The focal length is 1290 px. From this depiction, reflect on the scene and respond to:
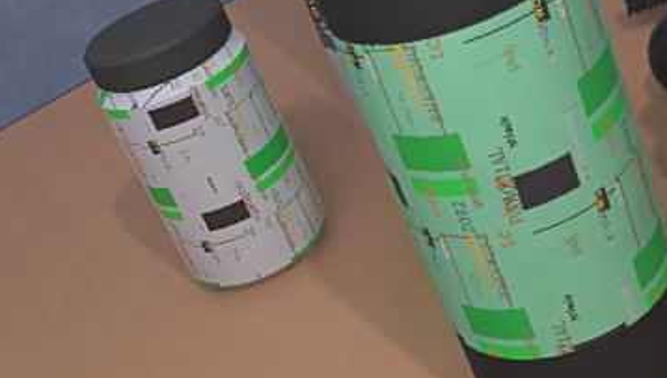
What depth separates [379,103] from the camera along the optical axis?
0.358 m

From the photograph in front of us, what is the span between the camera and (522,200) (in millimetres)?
356

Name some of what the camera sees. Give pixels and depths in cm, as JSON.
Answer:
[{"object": "jar", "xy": [205, 140], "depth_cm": 53.0}]

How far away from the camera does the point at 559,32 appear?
0.341 meters

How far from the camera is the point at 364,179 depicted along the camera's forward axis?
61.6 centimetres

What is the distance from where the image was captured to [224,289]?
0.577 metres

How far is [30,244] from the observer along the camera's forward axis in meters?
0.693
